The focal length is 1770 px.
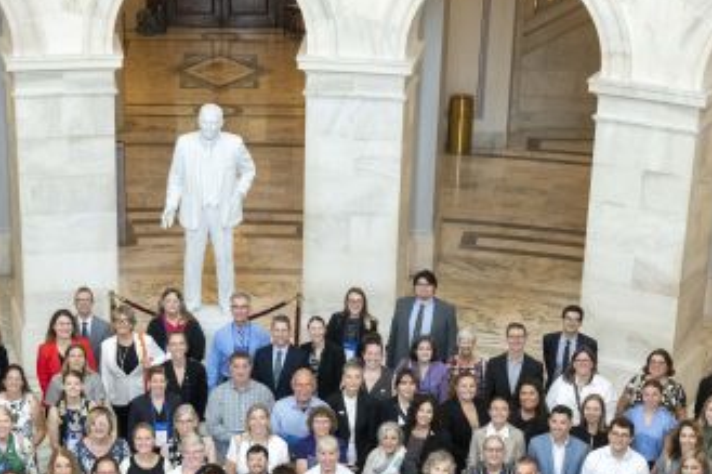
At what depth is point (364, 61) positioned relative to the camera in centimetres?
1495

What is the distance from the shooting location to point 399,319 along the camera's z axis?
13.4 metres

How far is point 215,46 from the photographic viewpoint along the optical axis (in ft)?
91.8

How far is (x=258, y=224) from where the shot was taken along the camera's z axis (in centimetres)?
1969

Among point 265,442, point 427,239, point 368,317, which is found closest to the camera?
point 265,442

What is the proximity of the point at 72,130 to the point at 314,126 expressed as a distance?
2.06m

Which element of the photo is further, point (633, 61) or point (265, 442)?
point (633, 61)

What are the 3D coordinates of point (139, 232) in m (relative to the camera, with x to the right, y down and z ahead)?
(-2.36, -0.05, 19.25)

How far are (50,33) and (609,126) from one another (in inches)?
183

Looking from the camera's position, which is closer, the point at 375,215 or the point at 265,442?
the point at 265,442

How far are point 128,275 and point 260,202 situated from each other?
2875 mm

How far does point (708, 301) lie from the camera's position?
17.4 meters

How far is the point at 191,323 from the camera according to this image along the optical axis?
1295cm

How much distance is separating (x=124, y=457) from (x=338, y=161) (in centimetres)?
488

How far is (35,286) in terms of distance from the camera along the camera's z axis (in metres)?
15.3

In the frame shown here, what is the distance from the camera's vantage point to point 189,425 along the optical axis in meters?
11.2

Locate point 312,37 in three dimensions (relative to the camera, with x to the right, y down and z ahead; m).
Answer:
(-0.37, -1.68, 15.08)

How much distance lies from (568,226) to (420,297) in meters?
7.25

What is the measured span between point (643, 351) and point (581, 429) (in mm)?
3326

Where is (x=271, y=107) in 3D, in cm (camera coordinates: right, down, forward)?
(-117, -179, 2463)

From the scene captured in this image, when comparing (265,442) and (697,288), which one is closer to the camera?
(265,442)

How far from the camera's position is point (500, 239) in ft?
64.8

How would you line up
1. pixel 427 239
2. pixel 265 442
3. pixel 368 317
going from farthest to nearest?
pixel 427 239 → pixel 368 317 → pixel 265 442
